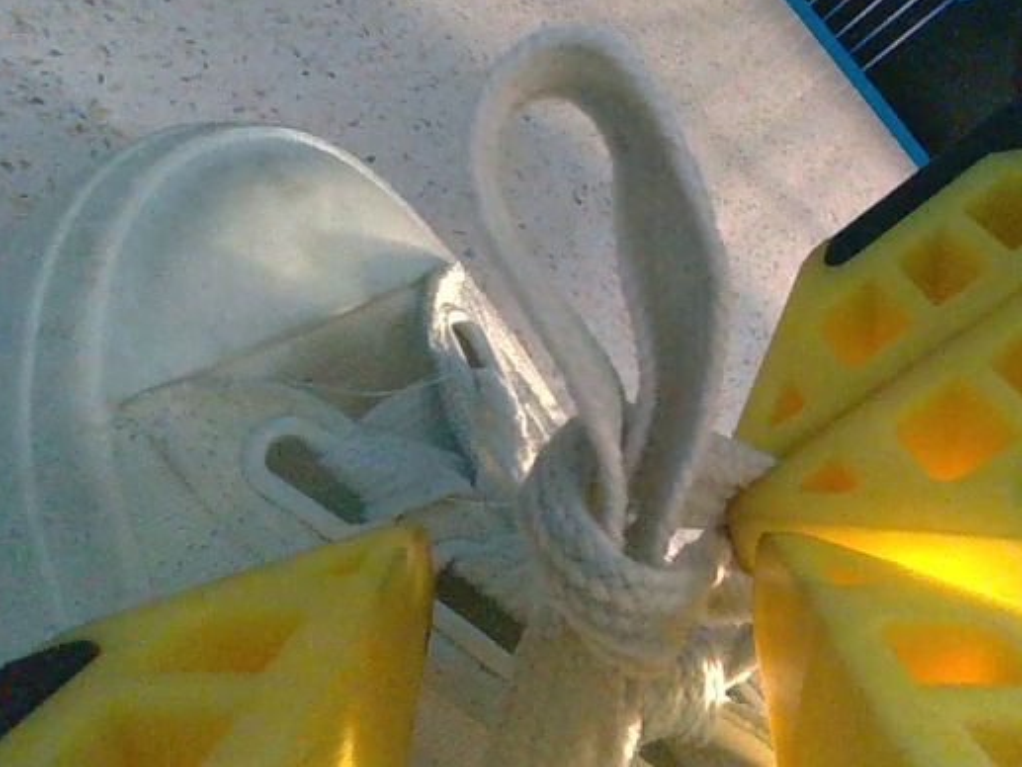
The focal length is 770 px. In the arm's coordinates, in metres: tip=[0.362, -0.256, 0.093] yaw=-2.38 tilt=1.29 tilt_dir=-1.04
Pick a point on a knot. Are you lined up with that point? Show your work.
Knot: at (635, 609)
Where the gripper would land, going straight down: (591, 574)
Gap right in the picture ≈ -0.001 m
Gap up in the picture ≈ -0.007 m
Picture right, in the arm's axes = (cos(yaw), sin(yaw)) = (cos(-2.38), sin(-2.38)) = (-0.724, -0.690)
Picture up, in the arm's axes = (-sin(yaw), cos(yaw)) = (0.690, -0.724)
Move = gap right × picture right + gap up × picture up = -0.001 × (-0.724, -0.690) + (-0.007) × (0.690, -0.724) = (-0.004, 0.006) m
New position = tip + move = (0.362, -0.256) + (-0.004, 0.006) = (0.358, -0.250) m
Distance to move = √((-0.004)² + 0.006²) = 0.007 m
Lined up (within 0.02 m)? 0.007 < 0.02, so yes
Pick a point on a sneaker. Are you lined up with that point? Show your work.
Sneaker: at (228, 362)
Where the gripper would land, going straight down: (591, 574)
Gap right in the picture ≈ -0.043 m
Gap up in the picture ≈ 0.030 m
Picture right, in the arm's axes = (cos(yaw), sin(yaw)) = (cos(-2.38), sin(-2.38)) = (-0.724, -0.690)
Picture up, in the arm's axes = (-sin(yaw), cos(yaw)) = (0.690, -0.724)
Move = gap right × picture right + gap up × picture up = -0.043 × (-0.724, -0.690) + 0.030 × (0.690, -0.724) = (0.052, 0.008) m
New position = tip + move = (0.362, -0.256) + (0.052, 0.008) = (0.414, -0.248) m
Distance to move = √(0.052² + 0.008²) = 0.053 m
Lined up (within 0.02 m)? 0.053 ≥ 0.02, so no
